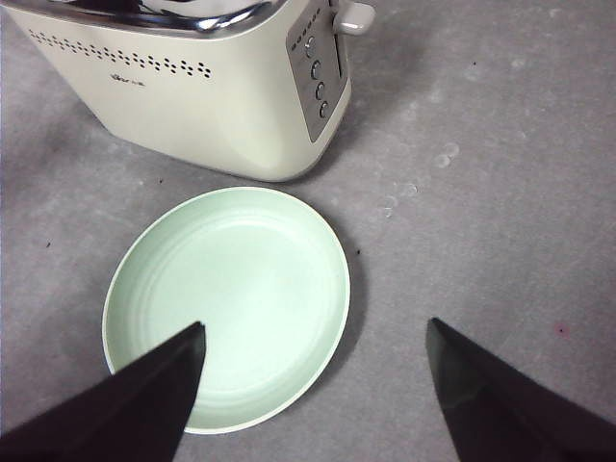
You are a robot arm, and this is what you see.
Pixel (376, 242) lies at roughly 14.6 inches from the camera.
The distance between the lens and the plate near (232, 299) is 14.3 inches.
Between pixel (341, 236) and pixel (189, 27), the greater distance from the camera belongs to pixel (341, 236).
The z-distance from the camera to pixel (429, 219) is 14.7 inches.
